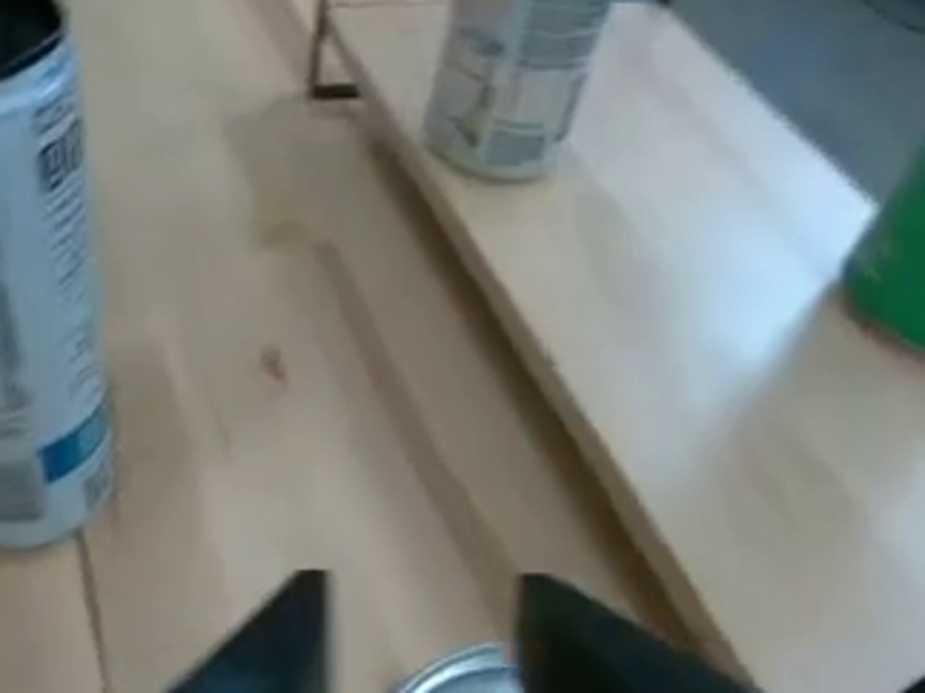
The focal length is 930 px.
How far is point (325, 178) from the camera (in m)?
0.436
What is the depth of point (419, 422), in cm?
34.7
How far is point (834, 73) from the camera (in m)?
2.312
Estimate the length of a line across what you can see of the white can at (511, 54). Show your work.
True size ≈ 5.2 cm
Edges: (448, 39), (584, 73)
Apparent size = √((584 − 448)² + (73 − 39)²) = 140 px
